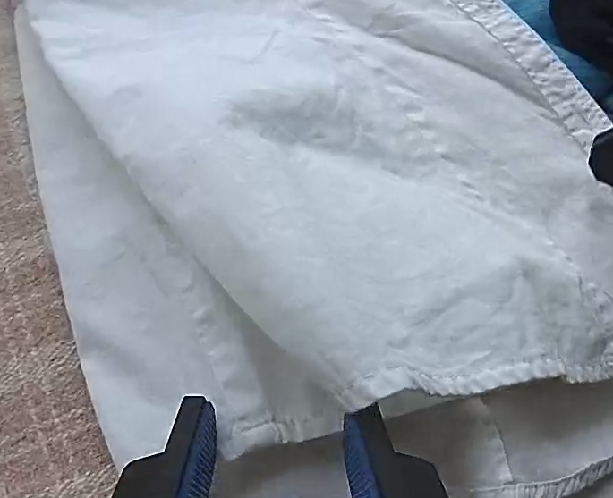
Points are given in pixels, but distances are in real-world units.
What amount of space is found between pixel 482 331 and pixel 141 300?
9.2cm

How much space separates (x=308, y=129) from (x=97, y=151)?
0.225 ft

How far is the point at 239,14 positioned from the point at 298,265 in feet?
0.426

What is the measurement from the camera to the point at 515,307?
14.7 centimetres

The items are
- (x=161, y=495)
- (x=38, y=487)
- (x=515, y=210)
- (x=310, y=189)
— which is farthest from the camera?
(x=515, y=210)

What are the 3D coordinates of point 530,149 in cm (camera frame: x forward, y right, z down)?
(21.3, 9.3, -4.1)

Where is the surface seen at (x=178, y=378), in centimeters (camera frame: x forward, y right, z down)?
(13.4, -3.2, 3.3)

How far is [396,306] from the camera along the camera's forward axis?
0.138m

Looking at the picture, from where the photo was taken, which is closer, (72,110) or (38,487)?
(38,487)

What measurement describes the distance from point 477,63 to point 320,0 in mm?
76

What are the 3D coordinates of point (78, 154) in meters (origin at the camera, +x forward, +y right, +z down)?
(0.169, -0.075, -0.032)

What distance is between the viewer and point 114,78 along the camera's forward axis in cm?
16.8

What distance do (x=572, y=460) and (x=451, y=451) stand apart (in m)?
0.046

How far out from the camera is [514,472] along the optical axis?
139 millimetres

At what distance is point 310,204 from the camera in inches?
6.02

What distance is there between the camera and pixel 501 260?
0.509ft

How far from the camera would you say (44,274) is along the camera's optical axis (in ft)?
0.505

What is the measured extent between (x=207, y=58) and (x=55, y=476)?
14.4cm

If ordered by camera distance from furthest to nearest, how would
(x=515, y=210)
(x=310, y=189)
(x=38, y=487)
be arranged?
(x=515, y=210)
(x=310, y=189)
(x=38, y=487)

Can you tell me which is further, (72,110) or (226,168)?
(72,110)

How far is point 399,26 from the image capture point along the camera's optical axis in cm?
23.4

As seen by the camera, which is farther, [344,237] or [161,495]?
[344,237]

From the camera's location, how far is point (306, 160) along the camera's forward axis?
165 millimetres
